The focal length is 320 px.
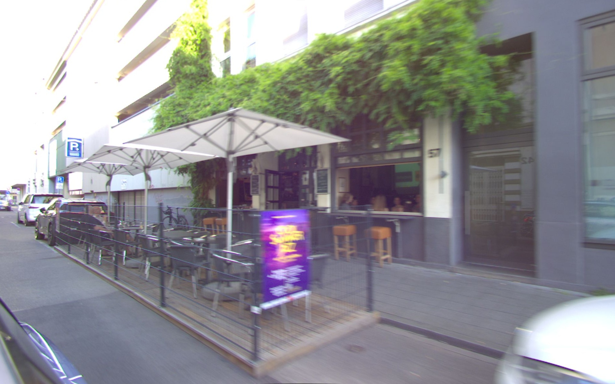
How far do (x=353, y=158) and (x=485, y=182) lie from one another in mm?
2788

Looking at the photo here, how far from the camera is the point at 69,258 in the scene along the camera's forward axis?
7954mm

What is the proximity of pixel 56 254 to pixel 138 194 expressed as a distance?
989cm

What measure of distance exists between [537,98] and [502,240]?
240 centimetres

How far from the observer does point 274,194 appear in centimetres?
999

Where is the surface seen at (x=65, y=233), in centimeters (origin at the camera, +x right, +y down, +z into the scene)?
(-627, 110, 844)

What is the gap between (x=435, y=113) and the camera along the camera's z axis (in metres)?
5.94

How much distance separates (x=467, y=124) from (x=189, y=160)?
577cm

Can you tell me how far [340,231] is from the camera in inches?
268

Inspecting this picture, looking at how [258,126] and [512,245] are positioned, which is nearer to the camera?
[258,126]

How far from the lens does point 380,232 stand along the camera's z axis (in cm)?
613

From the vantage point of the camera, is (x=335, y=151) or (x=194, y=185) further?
(x=194, y=185)

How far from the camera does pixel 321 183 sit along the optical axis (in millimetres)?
7924

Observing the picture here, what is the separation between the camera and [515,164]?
5.52 m

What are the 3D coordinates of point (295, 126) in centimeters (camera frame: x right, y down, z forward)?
(-10, -93, 472)

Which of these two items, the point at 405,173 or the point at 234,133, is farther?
the point at 405,173

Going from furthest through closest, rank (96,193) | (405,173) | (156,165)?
(96,193) → (405,173) → (156,165)

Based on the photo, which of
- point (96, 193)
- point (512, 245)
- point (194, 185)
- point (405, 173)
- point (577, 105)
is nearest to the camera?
point (577, 105)

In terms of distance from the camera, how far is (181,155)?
288 inches

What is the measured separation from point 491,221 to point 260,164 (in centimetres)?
624

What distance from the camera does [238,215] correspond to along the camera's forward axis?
9591mm

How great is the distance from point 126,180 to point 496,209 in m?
18.0

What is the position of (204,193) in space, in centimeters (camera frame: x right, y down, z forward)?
(-363, 11, 1178)
